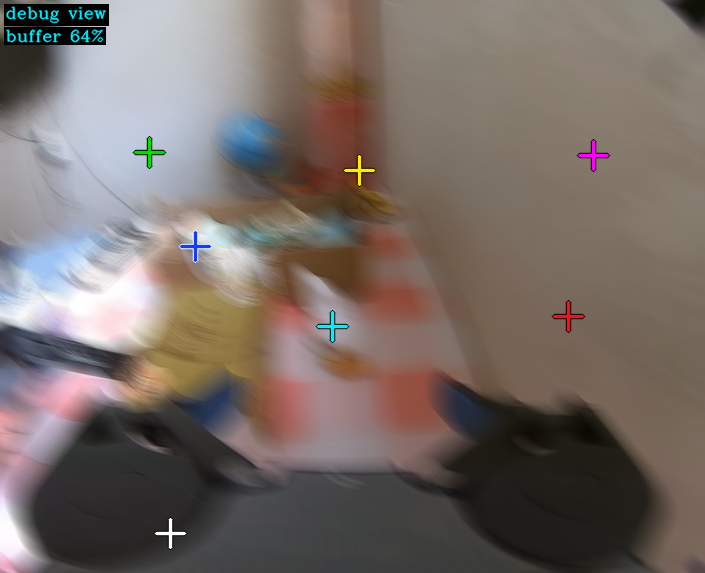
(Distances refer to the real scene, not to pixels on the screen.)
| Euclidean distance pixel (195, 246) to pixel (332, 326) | 23.3 cm |
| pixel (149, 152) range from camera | 113.9 cm |
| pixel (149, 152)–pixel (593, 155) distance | 152.1 cm |
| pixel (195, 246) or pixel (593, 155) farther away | Pixel (195, 246) |
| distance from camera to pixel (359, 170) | 88.4 cm |
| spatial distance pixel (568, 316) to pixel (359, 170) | 84.1 cm |
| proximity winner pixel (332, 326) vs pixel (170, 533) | Pixel (170, 533) |
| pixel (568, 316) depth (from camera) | 13.7 cm |
